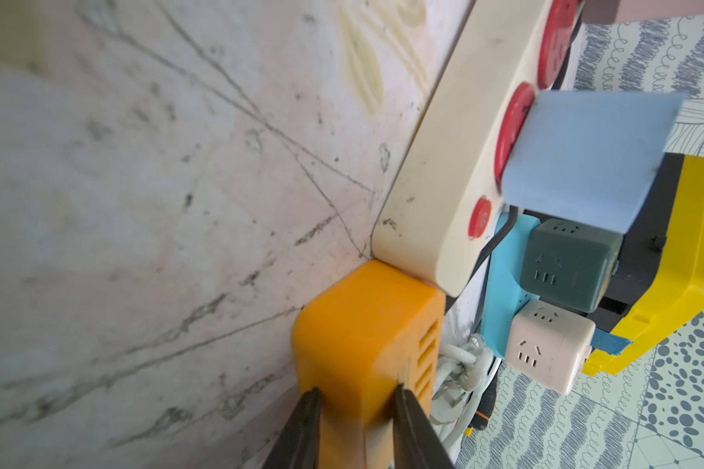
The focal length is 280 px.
### Looking through the gripper camera, what's the vertical distance between the gripper's aim line and the orange socket at pixel (365, 324)? Report lengths in centimetres.
up by 3.0

